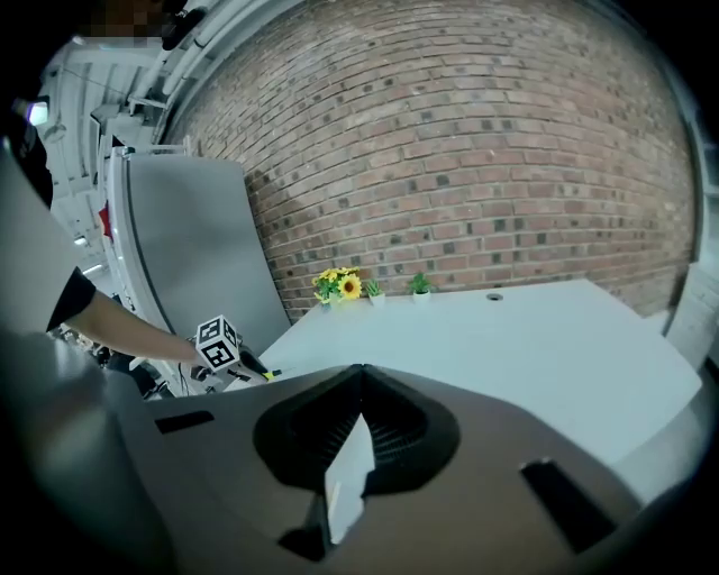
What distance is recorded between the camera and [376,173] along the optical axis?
1.714 feet

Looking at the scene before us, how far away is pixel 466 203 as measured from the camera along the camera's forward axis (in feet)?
1.563

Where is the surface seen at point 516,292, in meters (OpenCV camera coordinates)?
(0.534, 0.028, 0.467)

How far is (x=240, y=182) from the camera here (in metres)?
0.590

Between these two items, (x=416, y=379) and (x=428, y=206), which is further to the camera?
(x=428, y=206)

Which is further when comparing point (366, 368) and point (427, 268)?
point (427, 268)

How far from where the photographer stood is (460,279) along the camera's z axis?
0.578 meters

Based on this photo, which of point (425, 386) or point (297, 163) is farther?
point (297, 163)

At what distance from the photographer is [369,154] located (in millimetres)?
504

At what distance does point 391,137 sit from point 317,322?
2.313 ft

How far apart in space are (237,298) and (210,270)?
0.496 ft

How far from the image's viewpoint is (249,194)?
69.9cm

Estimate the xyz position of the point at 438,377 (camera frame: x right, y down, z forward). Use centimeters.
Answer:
(14.9, 18.2, 28.9)

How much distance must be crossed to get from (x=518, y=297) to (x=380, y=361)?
49.5cm

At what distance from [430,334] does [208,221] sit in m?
0.822

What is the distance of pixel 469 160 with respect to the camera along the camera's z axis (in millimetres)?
418

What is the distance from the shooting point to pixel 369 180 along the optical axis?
53.9 centimetres
